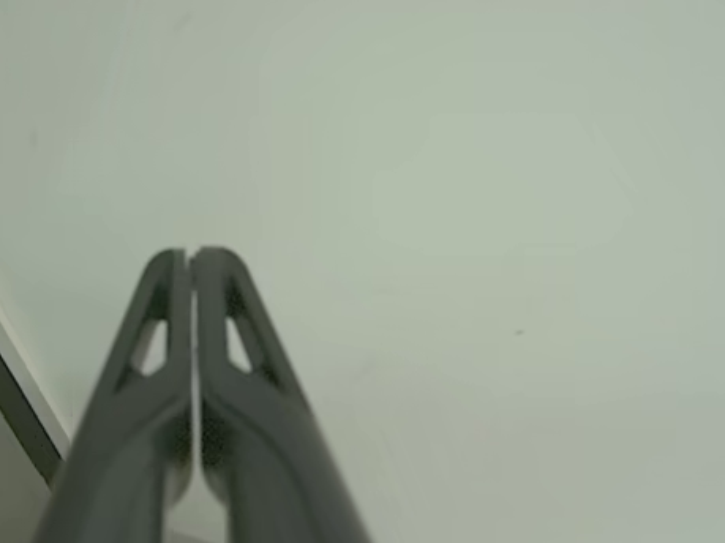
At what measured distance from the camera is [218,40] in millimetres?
644

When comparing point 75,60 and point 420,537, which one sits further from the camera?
point 420,537

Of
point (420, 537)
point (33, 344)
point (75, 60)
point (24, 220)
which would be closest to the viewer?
point (75, 60)

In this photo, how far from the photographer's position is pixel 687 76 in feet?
2.277

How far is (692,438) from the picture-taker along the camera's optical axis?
947mm

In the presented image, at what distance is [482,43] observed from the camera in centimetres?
66.4

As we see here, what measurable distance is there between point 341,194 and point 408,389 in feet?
0.850

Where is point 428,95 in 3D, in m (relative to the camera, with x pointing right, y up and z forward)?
(0.056, 0.154, 0.690)

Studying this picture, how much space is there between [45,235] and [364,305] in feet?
1.108

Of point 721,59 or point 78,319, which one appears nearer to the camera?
point 721,59

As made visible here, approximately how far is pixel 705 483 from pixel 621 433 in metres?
0.130

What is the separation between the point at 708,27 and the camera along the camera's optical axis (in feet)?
2.198

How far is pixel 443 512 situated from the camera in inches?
40.05

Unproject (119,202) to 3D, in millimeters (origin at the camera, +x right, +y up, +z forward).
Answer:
(-236, 67, 731)

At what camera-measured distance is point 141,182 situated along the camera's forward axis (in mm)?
720

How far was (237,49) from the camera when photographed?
0.650m

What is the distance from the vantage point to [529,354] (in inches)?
34.22

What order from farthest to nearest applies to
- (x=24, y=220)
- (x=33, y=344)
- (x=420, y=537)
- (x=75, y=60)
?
(x=420, y=537) > (x=33, y=344) > (x=24, y=220) > (x=75, y=60)

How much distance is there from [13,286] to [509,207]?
513 millimetres

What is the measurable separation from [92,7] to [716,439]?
79.7cm

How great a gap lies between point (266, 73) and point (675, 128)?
35.0cm

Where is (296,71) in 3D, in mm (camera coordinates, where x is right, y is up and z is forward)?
(-56, 174, 666)

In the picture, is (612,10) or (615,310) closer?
(612,10)
